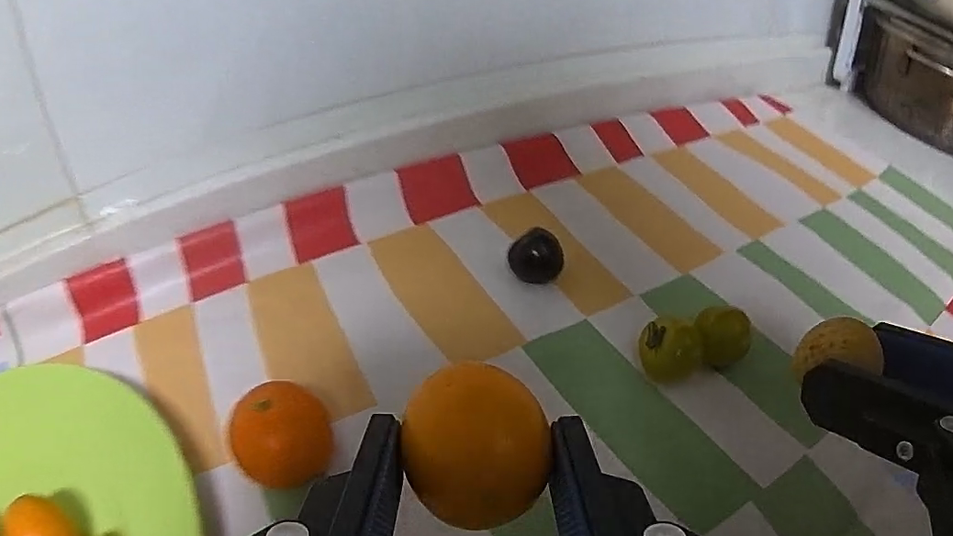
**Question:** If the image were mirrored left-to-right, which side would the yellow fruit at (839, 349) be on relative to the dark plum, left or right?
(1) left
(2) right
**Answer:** (1)

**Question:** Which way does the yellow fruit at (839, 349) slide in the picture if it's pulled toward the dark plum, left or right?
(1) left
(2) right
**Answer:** (1)

